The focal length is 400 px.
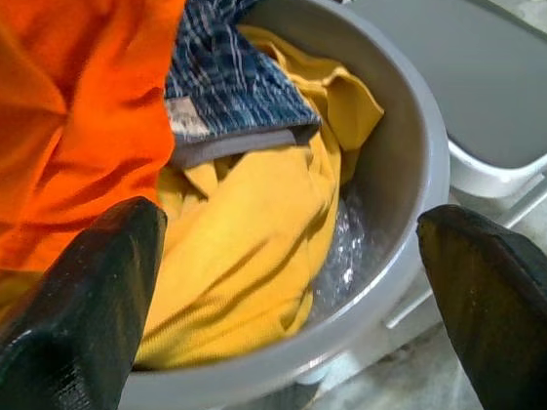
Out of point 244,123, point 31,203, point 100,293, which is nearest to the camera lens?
point 100,293

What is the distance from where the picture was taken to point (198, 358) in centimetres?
16.4

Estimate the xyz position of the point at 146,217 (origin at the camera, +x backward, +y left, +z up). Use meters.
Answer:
(-0.090, 0.029, -0.003)

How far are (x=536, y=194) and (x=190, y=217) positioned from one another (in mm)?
593

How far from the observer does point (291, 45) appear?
33.8 cm

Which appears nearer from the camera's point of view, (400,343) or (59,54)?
(59,54)

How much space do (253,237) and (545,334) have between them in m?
0.145

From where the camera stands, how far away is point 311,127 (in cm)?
28.1

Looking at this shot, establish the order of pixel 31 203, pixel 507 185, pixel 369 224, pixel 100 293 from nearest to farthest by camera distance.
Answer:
pixel 100 293, pixel 31 203, pixel 369 224, pixel 507 185

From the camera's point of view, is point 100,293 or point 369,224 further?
point 369,224

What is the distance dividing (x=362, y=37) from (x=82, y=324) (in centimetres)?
29.3

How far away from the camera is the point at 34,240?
5.44 inches

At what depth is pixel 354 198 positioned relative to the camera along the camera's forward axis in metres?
0.317

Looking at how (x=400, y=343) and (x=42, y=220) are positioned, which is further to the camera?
(x=400, y=343)

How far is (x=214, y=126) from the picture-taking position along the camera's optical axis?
0.224m

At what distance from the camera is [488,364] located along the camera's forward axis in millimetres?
76

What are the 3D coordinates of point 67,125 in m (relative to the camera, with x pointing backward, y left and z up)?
(-0.139, 0.073, 0.028)

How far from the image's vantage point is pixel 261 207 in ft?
0.693

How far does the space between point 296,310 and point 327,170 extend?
0.119 meters

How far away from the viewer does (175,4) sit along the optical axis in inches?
6.33

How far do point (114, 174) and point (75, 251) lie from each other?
0.088m

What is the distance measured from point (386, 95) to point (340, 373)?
2.017 ft

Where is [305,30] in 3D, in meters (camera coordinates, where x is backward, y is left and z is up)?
(-0.324, -0.026, 0.142)
